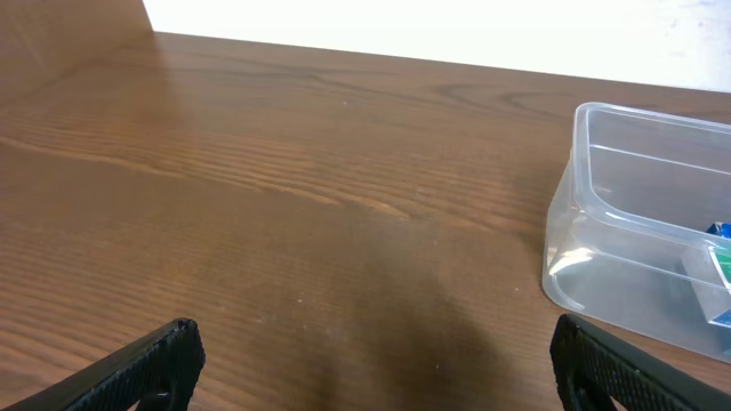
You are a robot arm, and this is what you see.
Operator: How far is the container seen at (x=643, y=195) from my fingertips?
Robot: ~31 centimetres
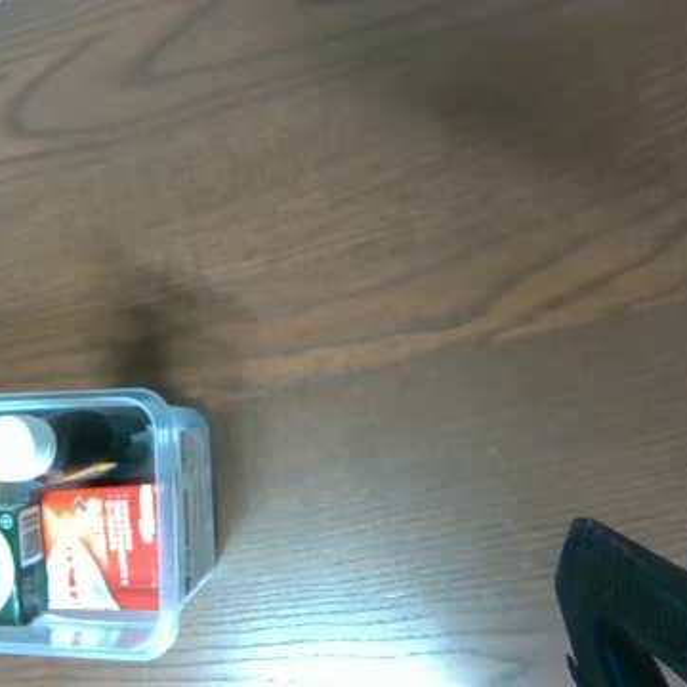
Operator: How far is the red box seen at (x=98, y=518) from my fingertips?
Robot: ~27 centimetres
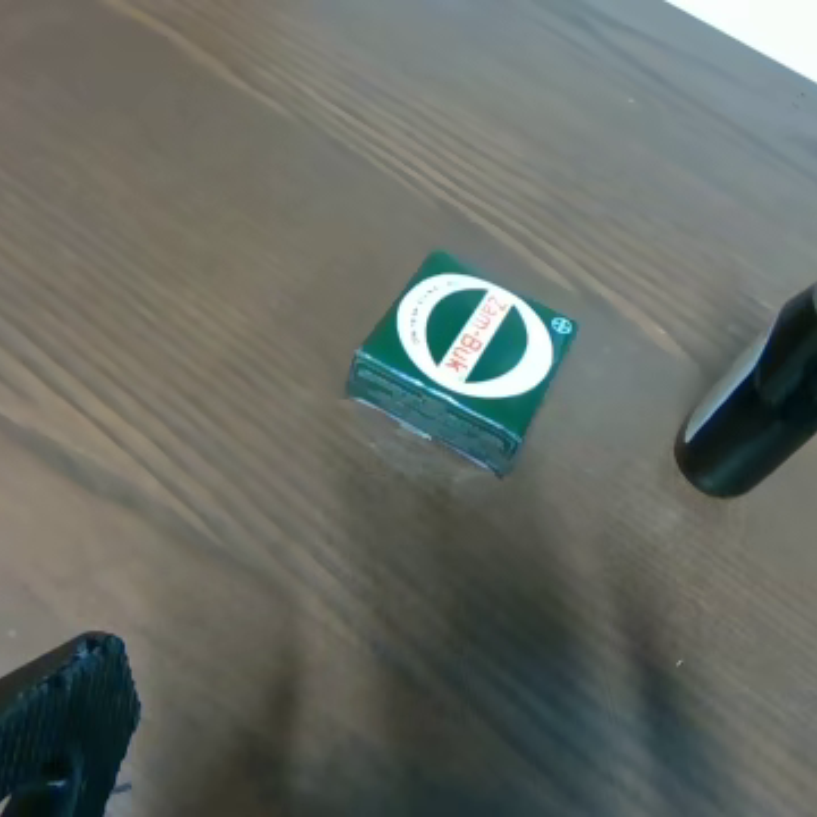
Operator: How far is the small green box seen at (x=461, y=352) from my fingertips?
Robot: ~16 centimetres
